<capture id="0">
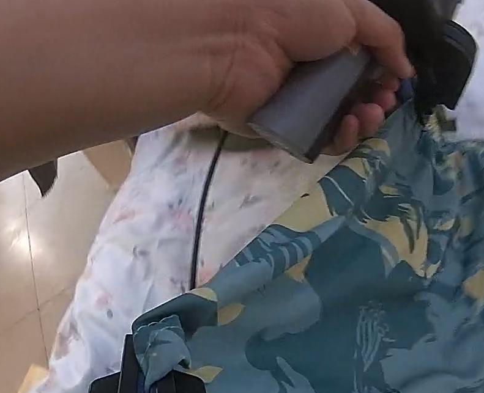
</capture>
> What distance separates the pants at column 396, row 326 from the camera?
The camera is 229 millimeters from the pants at column 396, row 326.
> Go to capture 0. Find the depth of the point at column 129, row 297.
The point at column 129, row 297 sits about 320 millimeters away.
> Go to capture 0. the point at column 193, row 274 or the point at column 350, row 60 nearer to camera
Looks like the point at column 350, row 60.
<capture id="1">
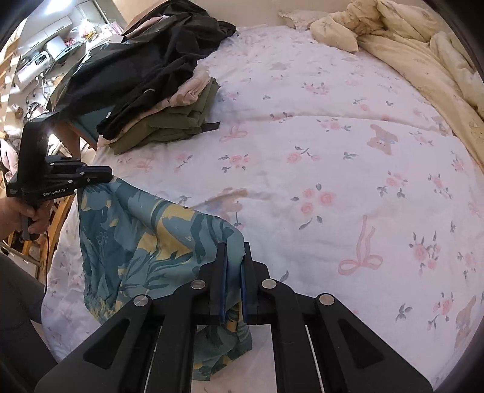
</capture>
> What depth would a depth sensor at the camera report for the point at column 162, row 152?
Roughly 313 millimeters from the viewpoint.
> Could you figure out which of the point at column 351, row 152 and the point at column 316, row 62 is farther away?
The farther one is the point at column 316, row 62.
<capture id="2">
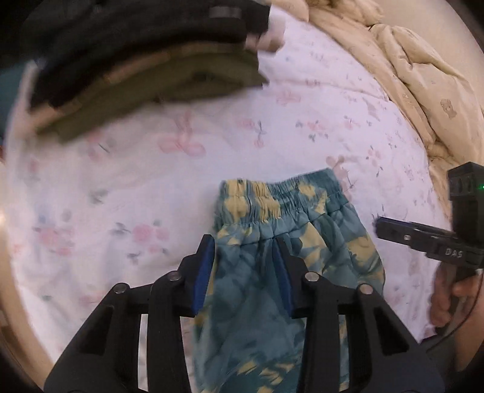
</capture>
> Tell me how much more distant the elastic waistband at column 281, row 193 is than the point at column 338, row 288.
It's 96 millimeters farther away.
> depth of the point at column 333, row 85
Maybe 299 millimeters.
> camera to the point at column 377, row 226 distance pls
That's 219 millimeters.
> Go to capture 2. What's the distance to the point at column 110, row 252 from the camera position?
It's roughly 124 millimeters from the lens.
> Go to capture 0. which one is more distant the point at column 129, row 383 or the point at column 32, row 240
The point at column 32, row 240, it's more distant.
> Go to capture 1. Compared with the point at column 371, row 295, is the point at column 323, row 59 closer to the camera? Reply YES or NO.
NO.
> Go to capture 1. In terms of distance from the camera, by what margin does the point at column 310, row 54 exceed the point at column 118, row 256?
Something like 215 millimeters.
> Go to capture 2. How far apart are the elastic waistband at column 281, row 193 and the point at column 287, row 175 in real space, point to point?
Looks like 40 millimeters.
